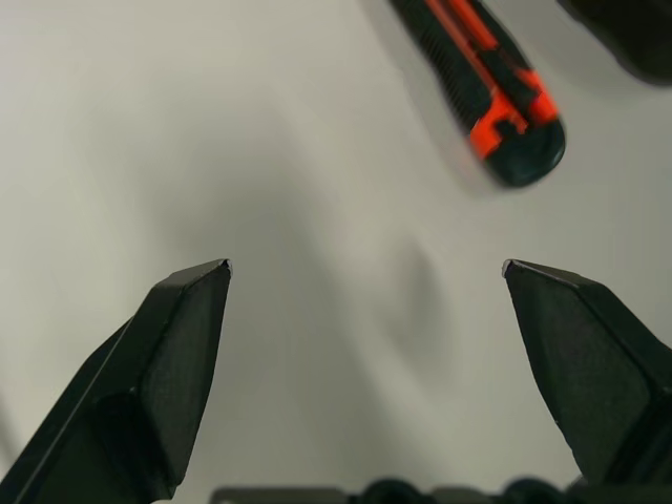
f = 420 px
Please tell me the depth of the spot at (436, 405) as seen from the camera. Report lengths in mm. 149 millimeters.
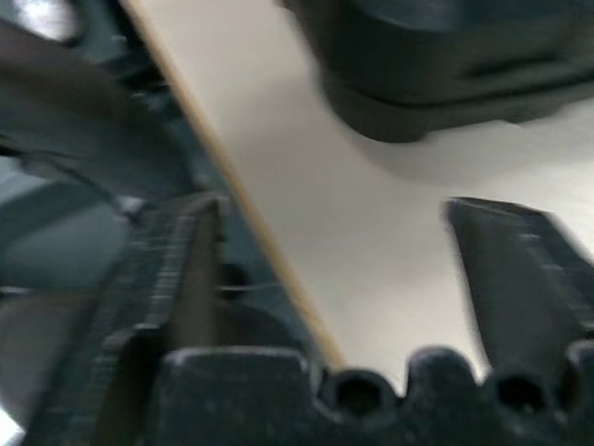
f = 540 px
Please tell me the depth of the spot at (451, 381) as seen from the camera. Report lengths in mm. 62 millimeters.
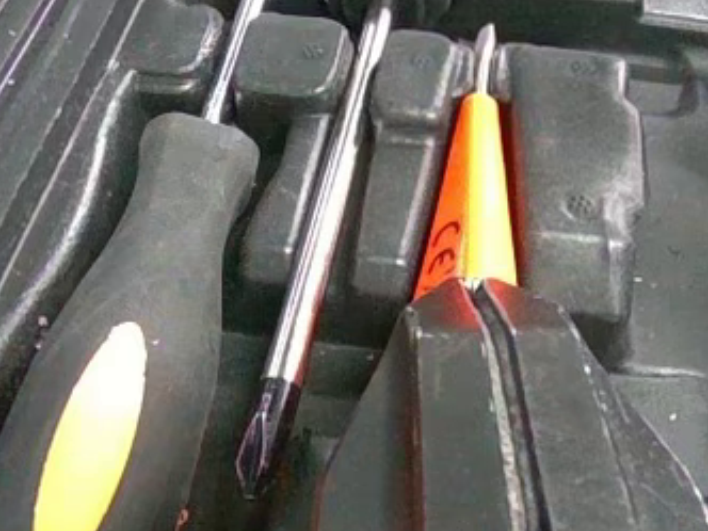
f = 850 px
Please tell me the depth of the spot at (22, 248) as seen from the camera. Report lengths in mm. 110 millimeters.
